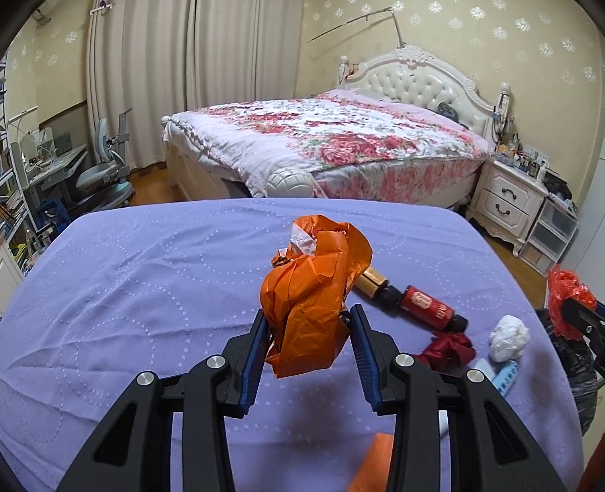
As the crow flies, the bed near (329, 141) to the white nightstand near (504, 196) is 145 cm.
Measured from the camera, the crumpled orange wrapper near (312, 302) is 10 cm away.
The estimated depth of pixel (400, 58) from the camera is 171 cm.
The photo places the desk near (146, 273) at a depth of 24 cm.
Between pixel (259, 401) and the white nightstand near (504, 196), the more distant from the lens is the white nightstand near (504, 196).
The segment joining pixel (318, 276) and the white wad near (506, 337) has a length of 19 cm.
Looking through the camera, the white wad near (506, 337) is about 15 cm away.
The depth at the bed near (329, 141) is 63 cm.
